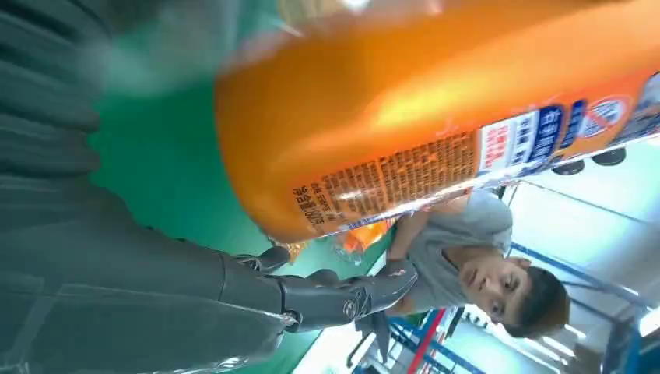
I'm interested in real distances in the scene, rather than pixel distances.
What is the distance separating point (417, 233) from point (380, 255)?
0.425 feet

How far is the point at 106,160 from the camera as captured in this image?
24.0 cm

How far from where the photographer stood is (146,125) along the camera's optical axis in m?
0.25

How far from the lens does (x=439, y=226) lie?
917 mm

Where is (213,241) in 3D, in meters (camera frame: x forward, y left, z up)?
(0.365, 0.127, -0.056)

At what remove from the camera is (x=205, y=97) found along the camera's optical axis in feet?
0.93

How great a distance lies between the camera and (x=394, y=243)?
36.92 inches

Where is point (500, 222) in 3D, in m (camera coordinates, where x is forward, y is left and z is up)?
(0.838, -0.424, -0.083)

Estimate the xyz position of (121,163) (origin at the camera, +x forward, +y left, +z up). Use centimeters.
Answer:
(25.0, 15.6, 2.0)

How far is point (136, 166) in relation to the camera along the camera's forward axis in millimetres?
260

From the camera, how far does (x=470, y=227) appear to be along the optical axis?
865 mm

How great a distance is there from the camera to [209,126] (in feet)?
0.98

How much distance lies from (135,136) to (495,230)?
830 millimetres

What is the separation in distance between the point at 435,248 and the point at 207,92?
2.621ft

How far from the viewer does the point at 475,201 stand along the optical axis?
84.9 centimetres

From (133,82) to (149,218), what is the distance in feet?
0.38
